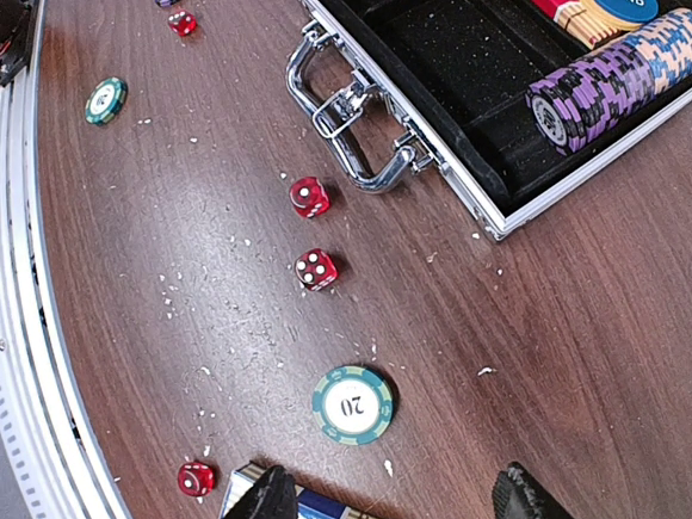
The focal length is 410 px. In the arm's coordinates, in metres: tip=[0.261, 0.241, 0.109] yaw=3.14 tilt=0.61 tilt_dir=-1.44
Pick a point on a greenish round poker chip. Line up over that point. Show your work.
Greenish round poker chip: at (353, 408)
Going straight down, the gripper lands at: (413, 419)
Gap right in the image ≈ -0.028 m
Gap up in the image ≈ 0.007 m
Image right, in the arm's axes = (cos(yaw), sin(yaw)) = (cos(3.14), sin(3.14)) = (-1.000, 0.002)
Image up, in the arm's axes = (-sin(yaw), cos(yaw)) = (-0.002, -1.000)
Move = gap right * image right + gap up * image up = -0.028 * (-1.000, 0.002) + 0.007 * (-0.002, -1.000) = (0.028, -0.007) m
New position = tip + move = (0.261, 0.241) + (0.028, -0.007) = (0.289, 0.234) m
Length of the move = sqrt(0.028^2 + (-0.007)^2) = 0.029 m
Lined up before the move (within 0.02 m)? 0.029 >= 0.02, so no
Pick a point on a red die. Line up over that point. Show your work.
Red die: at (316, 271)
Going straight down, the gripper lands at: (413, 419)
Gap right in the image ≈ -0.043 m
Gap up in the image ≈ 0.072 m
Image right, in the arm's axes = (cos(yaw), sin(yaw)) = (cos(3.14), sin(3.14)) = (-1.000, 0.002)
Image up, in the arm's axes = (-sin(yaw), cos(yaw)) = (-0.002, -1.000)
Move = gap right * image right + gap up * image up = -0.043 * (-1.000, 0.002) + 0.072 * (-0.002, -1.000) = (0.043, -0.072) m
New position = tip + move = (0.261, 0.241) + (0.043, -0.072) = (0.304, 0.169) m
Length of the move = sqrt(0.043^2 + (-0.072)^2) = 0.084 m
Lined up before the move (within 0.02 m)? 0.084 >= 0.02, so no
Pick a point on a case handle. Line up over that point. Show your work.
Case handle: at (346, 104)
Going straight down, the gripper lands at: (413, 419)
Gap right in the image ≈ -0.028 m
Gap up in the image ≈ 0.158 m
Image right, in the arm's axes = (cos(yaw), sin(yaw)) = (cos(3.14), sin(3.14)) = (-1.000, 0.002)
Image up, in the arm's axes = (-sin(yaw), cos(yaw)) = (-0.002, -1.000)
Move = gap right * image right + gap up * image up = -0.028 * (-1.000, 0.002) + 0.158 * (-0.002, -1.000) = (0.028, -0.158) m
New position = tip + move = (0.261, 0.241) + (0.028, -0.158) = (0.289, 0.083) m
Length of the move = sqrt(0.028^2 + (-0.158)^2) = 0.160 m
Lined up before the move (within 0.02 m)? 0.160 >= 0.02, so no
